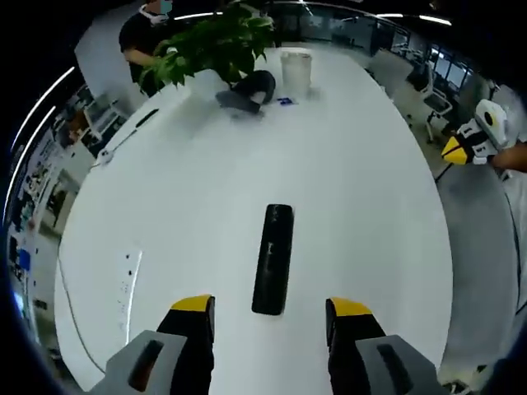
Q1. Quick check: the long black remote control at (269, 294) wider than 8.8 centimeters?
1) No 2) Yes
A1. 1

